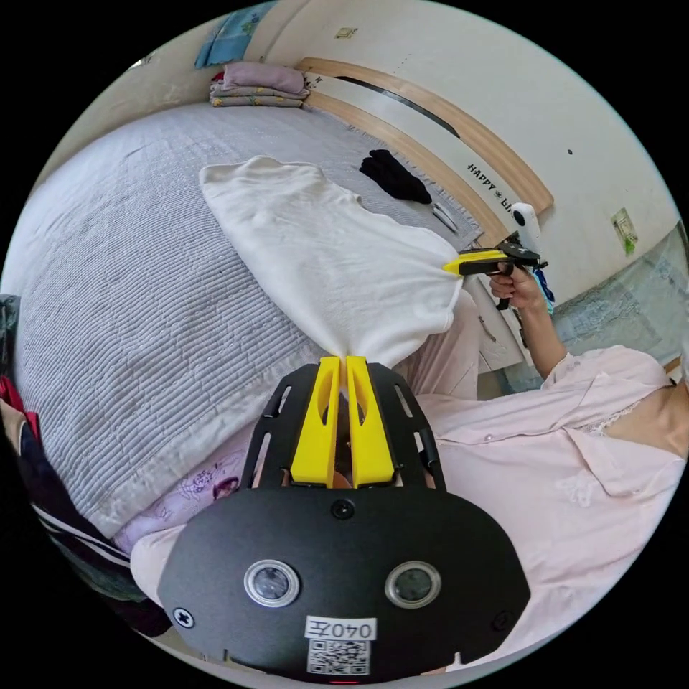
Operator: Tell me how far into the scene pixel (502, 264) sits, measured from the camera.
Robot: 22.9 centimeters
